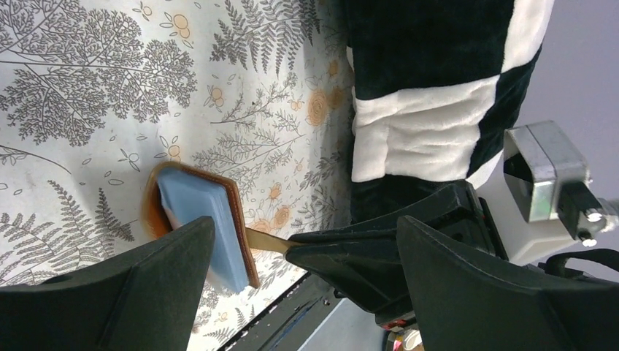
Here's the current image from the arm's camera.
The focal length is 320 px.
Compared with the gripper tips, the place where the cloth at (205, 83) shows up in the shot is higher.
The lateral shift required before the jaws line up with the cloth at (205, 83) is 0.085 meters left.
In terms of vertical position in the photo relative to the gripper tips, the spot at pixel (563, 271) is further down.
